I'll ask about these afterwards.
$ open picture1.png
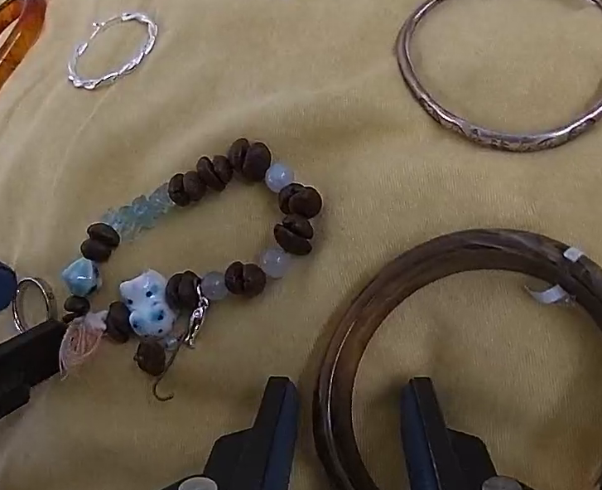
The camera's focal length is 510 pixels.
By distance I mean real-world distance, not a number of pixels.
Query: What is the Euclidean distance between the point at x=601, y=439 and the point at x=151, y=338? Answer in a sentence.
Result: Measured in 3D, the distance from the point at x=601, y=439 to the point at x=151, y=338 is 11.0 centimeters.
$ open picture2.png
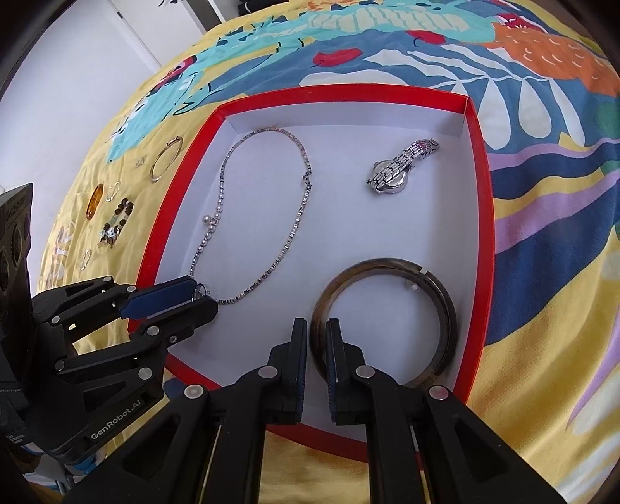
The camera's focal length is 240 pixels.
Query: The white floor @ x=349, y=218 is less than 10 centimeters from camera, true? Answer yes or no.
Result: no
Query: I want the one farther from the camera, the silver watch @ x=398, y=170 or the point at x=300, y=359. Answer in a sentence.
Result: Checking the silver watch @ x=398, y=170 against the point at x=300, y=359, the farther from the camera turns out to be the silver watch @ x=398, y=170.
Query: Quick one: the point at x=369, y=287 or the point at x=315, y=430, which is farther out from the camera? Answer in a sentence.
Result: Checking the point at x=315, y=430 against the point at x=369, y=287, the farther from the camera turns out to be the point at x=369, y=287.
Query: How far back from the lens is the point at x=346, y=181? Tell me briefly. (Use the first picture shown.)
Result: The depth of the point at x=346, y=181 is 12.9 centimeters.
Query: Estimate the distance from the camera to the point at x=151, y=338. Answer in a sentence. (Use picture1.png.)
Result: The distance between the lens and the point at x=151, y=338 is 12.8 centimeters.
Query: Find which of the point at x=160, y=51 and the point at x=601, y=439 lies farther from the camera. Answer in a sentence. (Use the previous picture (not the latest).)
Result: For the point at x=160, y=51 versus the point at x=601, y=439, the deeper object is the point at x=160, y=51.
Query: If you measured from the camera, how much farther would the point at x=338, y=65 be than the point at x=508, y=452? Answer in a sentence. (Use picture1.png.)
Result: Along the viewing axis, the point at x=338, y=65 lies beyond the point at x=508, y=452 by 5.2 centimeters.
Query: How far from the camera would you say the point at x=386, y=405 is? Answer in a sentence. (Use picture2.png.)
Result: From the lens, the point at x=386, y=405 is about 6.2 centimeters away.
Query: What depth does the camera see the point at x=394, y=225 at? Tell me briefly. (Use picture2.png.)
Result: The point at x=394, y=225 is at a depth of 13.3 centimeters.
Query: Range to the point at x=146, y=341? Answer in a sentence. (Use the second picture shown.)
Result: The range from the camera to the point at x=146, y=341 is 9.1 centimeters.
